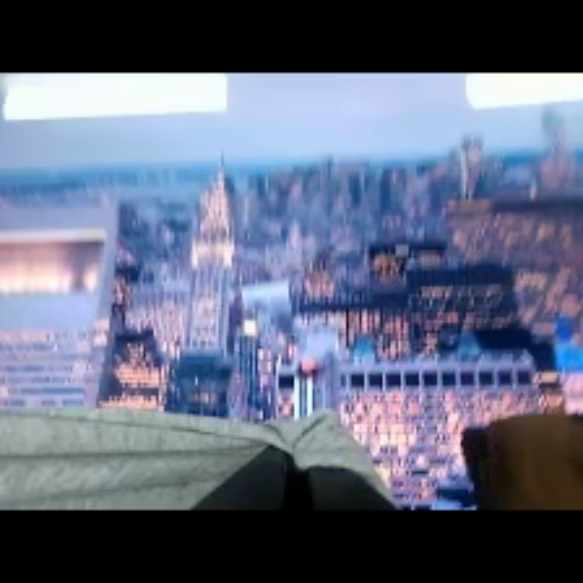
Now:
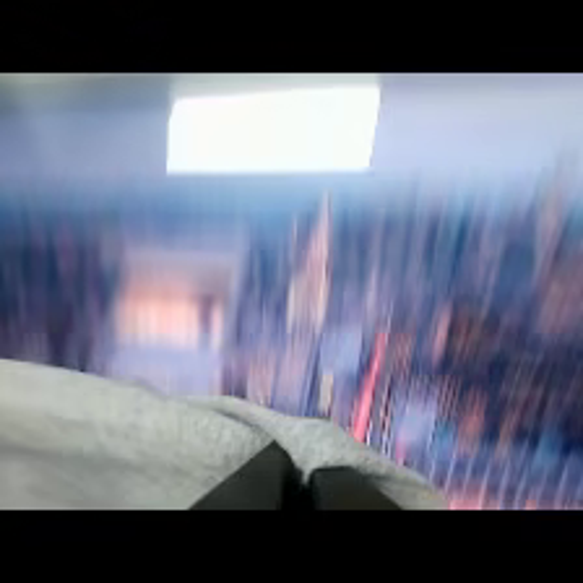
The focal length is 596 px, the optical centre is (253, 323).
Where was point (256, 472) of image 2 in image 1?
on the gripper
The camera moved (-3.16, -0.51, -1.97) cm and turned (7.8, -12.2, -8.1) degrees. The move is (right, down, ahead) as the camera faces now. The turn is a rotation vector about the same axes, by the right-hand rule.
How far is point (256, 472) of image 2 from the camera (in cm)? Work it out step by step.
Match in image 1: it moves with the camera, so can't triangulate
Depth by eye ≈ 13.7 cm
